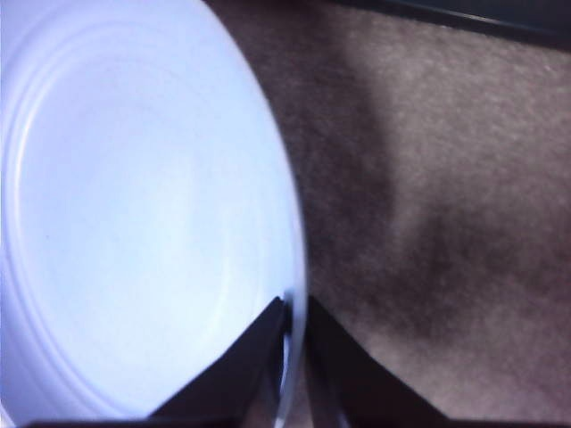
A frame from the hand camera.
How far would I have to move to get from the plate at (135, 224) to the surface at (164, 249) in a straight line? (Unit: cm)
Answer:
1.9cm
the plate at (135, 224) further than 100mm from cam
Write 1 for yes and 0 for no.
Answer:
1
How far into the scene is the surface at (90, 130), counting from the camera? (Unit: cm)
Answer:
17.6cm
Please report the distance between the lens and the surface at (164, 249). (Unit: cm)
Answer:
16.7cm
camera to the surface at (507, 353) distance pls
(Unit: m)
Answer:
0.108m
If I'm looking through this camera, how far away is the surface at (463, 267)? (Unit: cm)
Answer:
11.2cm
